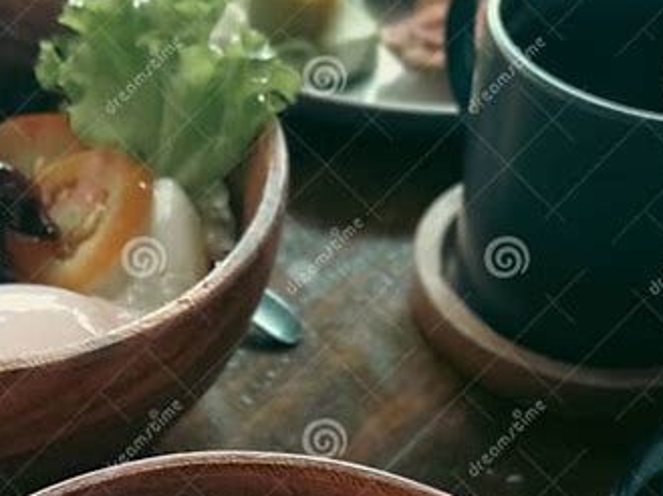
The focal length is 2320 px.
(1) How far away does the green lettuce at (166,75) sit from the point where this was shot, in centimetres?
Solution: 57.5 cm
